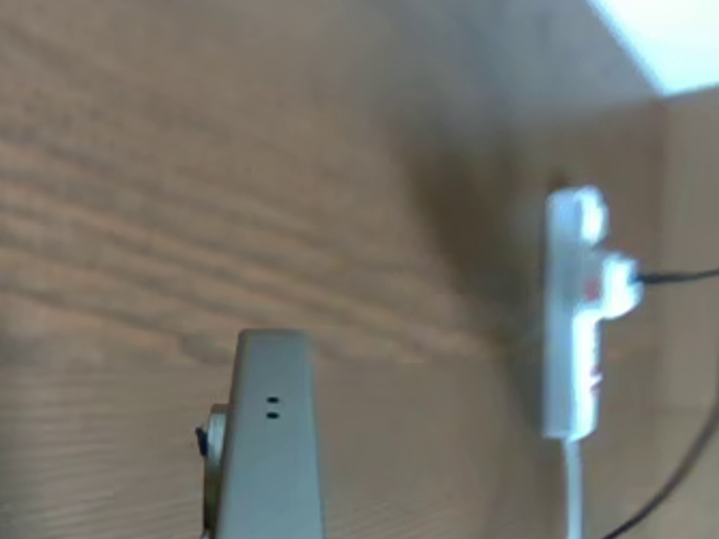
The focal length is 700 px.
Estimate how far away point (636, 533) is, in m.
0.837
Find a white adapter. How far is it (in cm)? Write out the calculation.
Position in the image: (591, 273)
Edge pixels: (590, 431), (594, 190)
Size in pixels = √((594 - 590)² + (431 - 190)²) = 241 px
Actual size ≈ 20.4 cm
Distance = focal length × actual size / size in pixels = 700 × 20.4 / 241 = 59.3 cm
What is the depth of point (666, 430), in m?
0.888
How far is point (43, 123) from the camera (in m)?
0.226
